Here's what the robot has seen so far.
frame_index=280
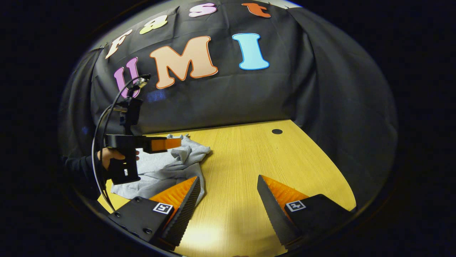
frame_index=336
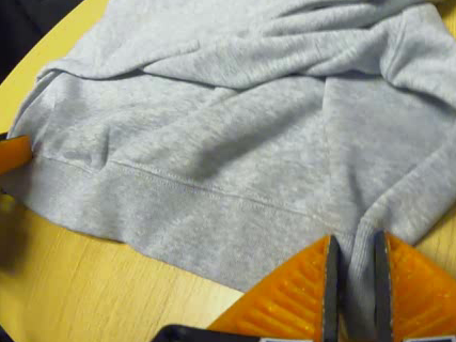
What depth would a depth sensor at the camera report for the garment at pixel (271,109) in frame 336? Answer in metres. 0.191 m
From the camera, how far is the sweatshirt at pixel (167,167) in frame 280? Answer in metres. 0.344 m
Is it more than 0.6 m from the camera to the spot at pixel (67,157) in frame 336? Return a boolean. false
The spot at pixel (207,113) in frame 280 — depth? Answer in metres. 0.648 m
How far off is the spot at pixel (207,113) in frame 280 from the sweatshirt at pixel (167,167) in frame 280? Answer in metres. 0.412 m
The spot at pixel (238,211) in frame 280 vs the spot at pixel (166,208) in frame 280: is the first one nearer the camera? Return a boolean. false
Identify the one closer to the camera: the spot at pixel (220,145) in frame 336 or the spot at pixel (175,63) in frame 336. the spot at pixel (220,145) in frame 336
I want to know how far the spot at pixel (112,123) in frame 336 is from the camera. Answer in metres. 0.246 m
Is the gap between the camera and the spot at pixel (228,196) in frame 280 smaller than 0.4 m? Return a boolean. true
